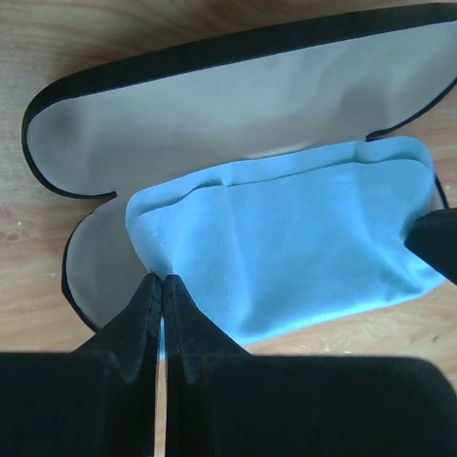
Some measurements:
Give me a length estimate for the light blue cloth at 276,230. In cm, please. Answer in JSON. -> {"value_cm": 10.1}
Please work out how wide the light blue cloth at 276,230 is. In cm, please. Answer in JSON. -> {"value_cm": 6.5}
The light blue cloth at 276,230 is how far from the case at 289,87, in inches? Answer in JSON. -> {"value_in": 2.0}
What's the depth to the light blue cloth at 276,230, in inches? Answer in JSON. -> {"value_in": 6.2}
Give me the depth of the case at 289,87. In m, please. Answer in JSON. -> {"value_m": 0.150}
